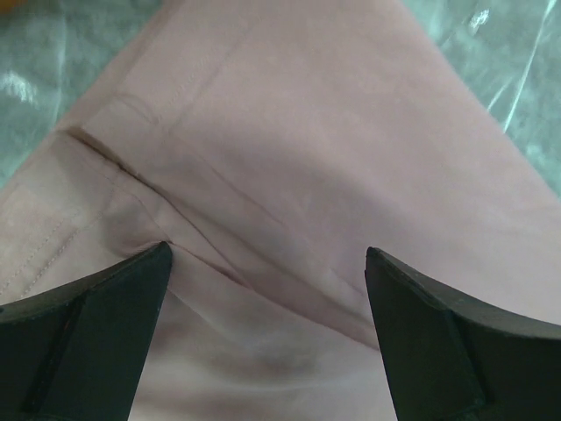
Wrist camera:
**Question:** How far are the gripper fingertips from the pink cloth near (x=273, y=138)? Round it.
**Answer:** Approx. 5 centimeters.

